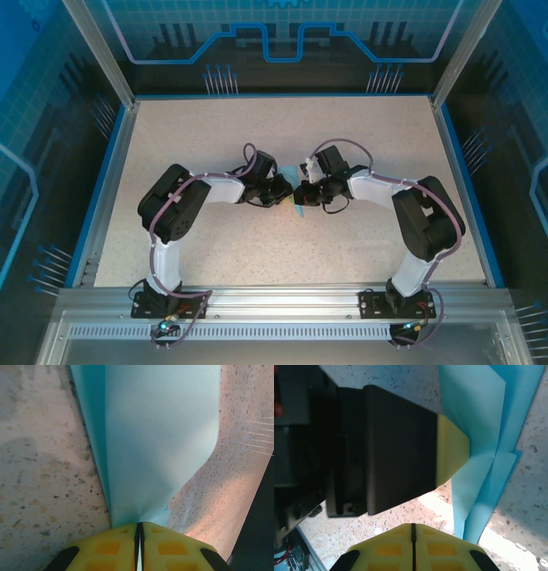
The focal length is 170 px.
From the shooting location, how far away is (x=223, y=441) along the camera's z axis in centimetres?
15.2

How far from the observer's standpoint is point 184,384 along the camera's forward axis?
85 millimetres

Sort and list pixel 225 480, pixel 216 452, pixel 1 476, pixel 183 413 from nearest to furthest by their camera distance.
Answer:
pixel 1 476, pixel 183 413, pixel 216 452, pixel 225 480

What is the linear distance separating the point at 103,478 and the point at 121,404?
0.030 m

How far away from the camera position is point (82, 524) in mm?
67

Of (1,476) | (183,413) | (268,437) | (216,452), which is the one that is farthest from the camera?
(268,437)

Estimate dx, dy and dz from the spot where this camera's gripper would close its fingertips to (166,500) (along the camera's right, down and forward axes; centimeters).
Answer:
(1.8, -1.3, 1.6)

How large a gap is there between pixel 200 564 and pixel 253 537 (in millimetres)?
612

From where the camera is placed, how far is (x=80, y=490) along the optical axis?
0.202 feet

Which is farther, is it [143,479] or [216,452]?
[216,452]

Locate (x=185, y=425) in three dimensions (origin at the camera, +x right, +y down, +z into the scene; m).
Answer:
(0.028, -0.024, 0.097)

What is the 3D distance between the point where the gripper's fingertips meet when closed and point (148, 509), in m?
0.012

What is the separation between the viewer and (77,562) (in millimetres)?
54

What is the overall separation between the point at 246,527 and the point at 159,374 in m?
0.614

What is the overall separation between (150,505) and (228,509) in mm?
230

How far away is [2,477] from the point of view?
44mm

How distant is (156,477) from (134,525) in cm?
2.8

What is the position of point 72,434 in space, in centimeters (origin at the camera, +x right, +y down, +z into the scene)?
(-2.1, -1.1, 5.3)

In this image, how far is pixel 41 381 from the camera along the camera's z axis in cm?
4.3

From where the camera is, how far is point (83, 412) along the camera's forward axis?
0.052 metres

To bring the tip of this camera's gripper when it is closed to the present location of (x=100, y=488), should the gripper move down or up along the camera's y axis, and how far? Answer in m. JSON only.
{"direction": "up", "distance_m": 0.026}

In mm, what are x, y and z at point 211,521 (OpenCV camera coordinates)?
(99, 71, 218)

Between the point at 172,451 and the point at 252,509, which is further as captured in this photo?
the point at 252,509

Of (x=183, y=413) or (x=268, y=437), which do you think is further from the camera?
(x=268, y=437)

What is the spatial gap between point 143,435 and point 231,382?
0.098 metres

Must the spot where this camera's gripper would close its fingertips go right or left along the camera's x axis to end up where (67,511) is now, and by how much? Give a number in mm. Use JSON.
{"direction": "left", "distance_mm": 27}

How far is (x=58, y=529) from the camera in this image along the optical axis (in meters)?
0.060
